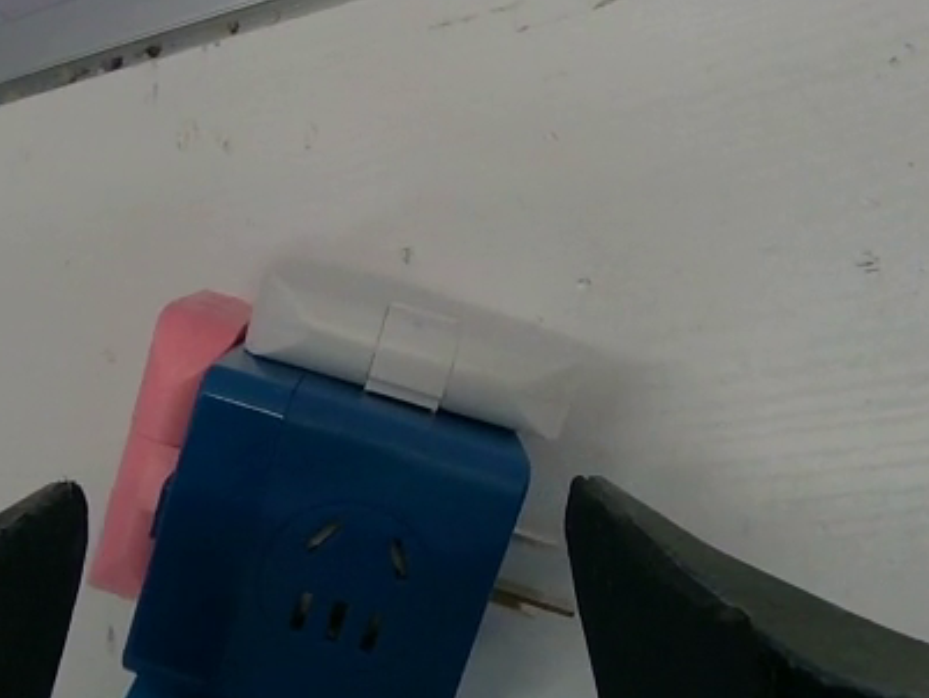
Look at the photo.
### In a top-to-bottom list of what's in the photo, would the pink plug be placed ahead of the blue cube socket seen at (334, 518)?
Yes.

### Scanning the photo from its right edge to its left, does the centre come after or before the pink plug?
Before.

